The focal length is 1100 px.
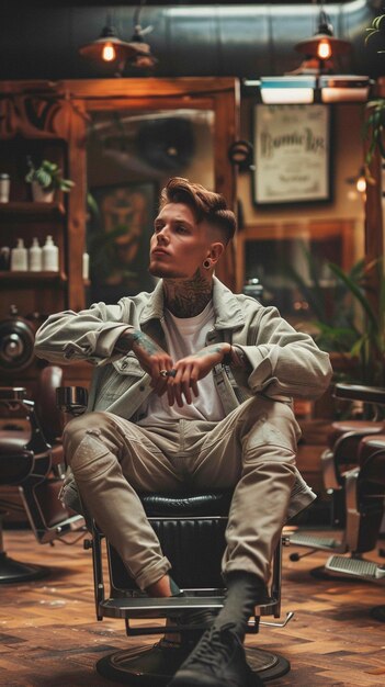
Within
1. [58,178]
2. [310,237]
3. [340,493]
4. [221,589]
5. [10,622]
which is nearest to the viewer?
[221,589]

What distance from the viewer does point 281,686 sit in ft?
8.08

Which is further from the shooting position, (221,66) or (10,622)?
(221,66)

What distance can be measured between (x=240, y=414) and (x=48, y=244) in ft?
12.3

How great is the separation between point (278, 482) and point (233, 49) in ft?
13.7

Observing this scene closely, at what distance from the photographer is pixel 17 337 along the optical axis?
591 cm

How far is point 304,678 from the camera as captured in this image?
2529 mm

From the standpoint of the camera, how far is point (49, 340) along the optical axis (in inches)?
101

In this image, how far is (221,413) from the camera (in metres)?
2.70

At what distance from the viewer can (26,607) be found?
3541 millimetres

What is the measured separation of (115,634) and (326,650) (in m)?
0.60

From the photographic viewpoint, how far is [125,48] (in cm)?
565

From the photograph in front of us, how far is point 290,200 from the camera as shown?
7176mm

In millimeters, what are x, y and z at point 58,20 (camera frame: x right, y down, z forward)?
(-741, -1788, 6086)

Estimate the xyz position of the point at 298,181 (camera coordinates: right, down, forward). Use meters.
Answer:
(0.69, -1.05, 7.16)

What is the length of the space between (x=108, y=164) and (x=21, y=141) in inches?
25.9

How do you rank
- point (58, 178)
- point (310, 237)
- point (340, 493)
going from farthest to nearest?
point (310, 237) → point (58, 178) → point (340, 493)

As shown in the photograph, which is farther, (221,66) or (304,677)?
(221,66)

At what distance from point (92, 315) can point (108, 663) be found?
2.73 feet

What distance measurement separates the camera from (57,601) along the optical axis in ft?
12.0

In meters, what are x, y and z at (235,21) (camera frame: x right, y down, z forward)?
(0.24, -1.78, 6.09)

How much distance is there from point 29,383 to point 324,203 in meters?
2.34

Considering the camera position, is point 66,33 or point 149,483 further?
point 66,33
